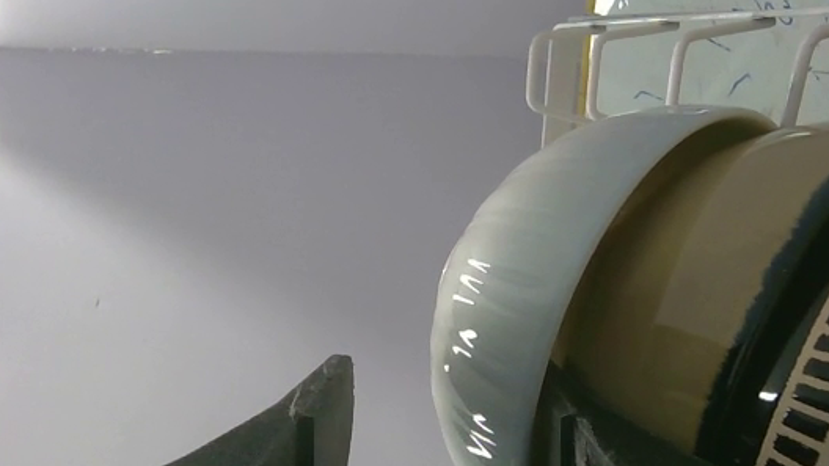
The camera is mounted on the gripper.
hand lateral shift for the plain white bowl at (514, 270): right: 1.6 centimetres
